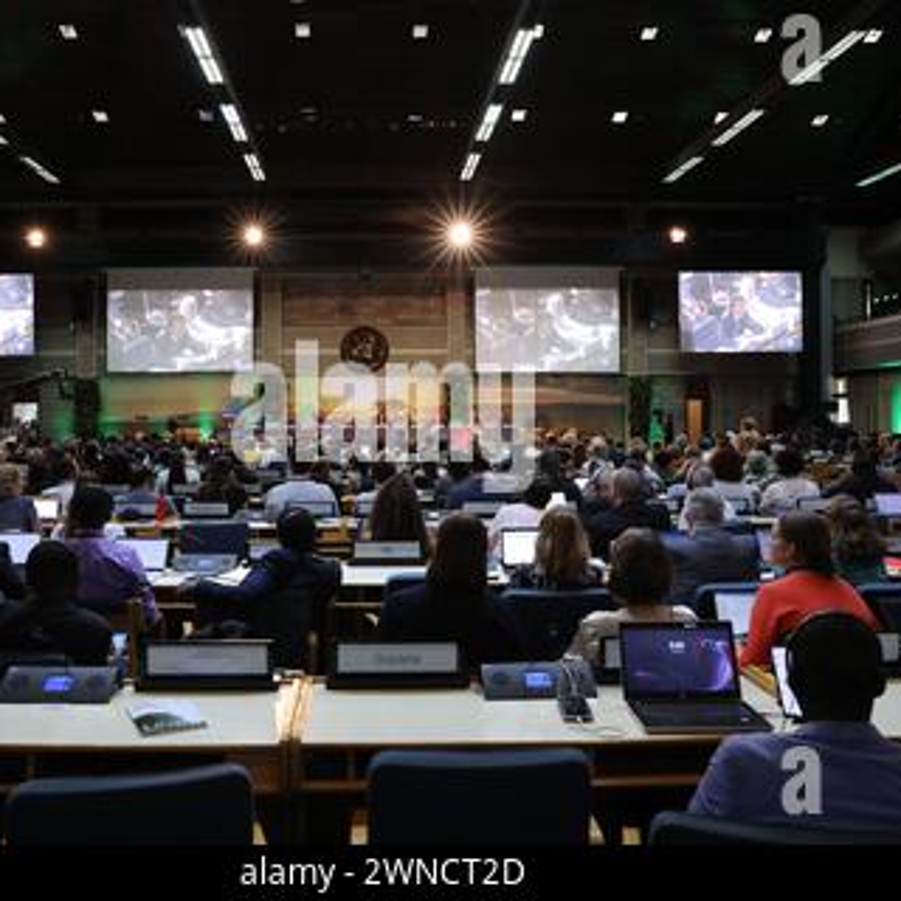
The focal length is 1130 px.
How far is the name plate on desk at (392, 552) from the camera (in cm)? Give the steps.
Opposite edges: (351, 552), (423, 553)
Actual size ≈ 40.2 cm
Apparent size = √((423 - 351)² + (553 - 552)²) = 72 px
Distance from the camera = focal length × actual size / apparent size = 1130 × 40.2 / 72 = 630.9 cm
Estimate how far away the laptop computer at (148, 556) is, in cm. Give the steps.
Opposite edges: (117, 540), (168, 540)
Actual size ≈ 28.3 cm
Apparent size = 168 - 117 = 51 px
Distance from the camera = focal length × actual size / apparent size = 1130 × 28.3 / 51 = 627.0 cm
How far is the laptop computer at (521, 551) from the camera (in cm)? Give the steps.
Opposite edges: (499, 548), (535, 548)
Actual size ≈ 20.9 cm
Apparent size = 535 - 499 = 36 px
Distance from the camera = focal length × actual size / apparent size = 1130 × 20.9 / 36 = 656.0 cm
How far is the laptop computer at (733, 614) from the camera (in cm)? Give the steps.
Opposite edges: (736, 592), (736, 635)
Actual size ≈ 17.1 cm
Apparent size = 635 - 592 = 43 px
Distance from the camera = focal length × actual size / apparent size = 1130 × 17.1 / 43 = 449.4 cm
